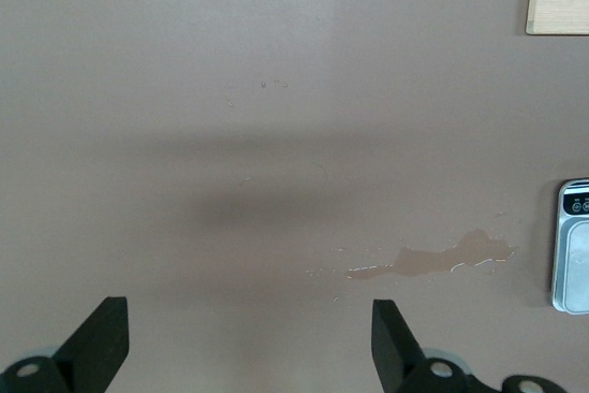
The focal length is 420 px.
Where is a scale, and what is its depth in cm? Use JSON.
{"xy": [586, 264], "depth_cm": 57.8}
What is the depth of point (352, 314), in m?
0.618
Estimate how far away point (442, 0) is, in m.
0.521
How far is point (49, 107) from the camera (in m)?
0.531
